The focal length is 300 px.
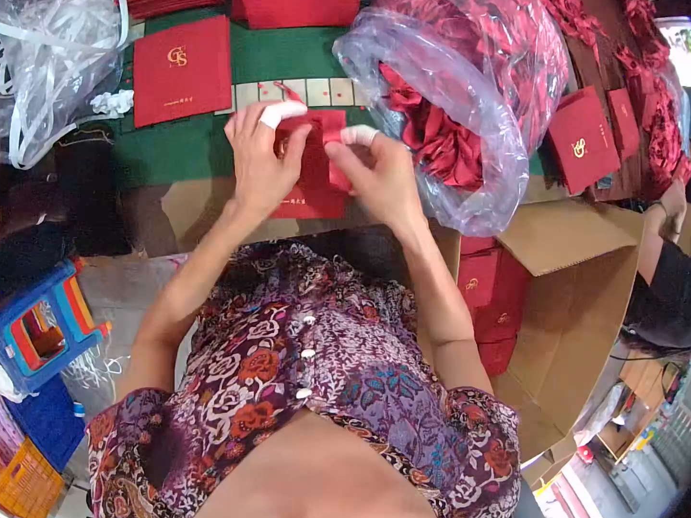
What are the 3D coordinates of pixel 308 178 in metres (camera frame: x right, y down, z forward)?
(-0.045, -0.102, 0.365)

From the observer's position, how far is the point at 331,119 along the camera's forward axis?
32.8 centimetres

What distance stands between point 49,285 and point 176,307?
2.522ft

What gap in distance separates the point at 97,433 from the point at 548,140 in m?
0.742

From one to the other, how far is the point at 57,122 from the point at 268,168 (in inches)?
10.88

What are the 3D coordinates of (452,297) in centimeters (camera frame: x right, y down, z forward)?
(13.7, 4.9, 35.7)

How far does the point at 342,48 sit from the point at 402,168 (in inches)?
7.37

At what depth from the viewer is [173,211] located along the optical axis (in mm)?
356

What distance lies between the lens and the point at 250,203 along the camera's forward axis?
0.296 meters

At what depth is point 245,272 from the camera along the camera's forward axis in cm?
46.6

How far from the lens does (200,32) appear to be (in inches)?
10.62

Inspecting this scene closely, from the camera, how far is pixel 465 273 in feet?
2.192

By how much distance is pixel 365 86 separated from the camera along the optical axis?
13.26 inches

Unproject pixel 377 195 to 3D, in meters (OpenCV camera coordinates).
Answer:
(0.033, -0.063, 0.288)

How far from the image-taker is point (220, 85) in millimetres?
304

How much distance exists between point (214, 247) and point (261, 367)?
0.501ft

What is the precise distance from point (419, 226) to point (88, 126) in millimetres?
488

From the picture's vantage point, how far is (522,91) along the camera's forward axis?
0.286m
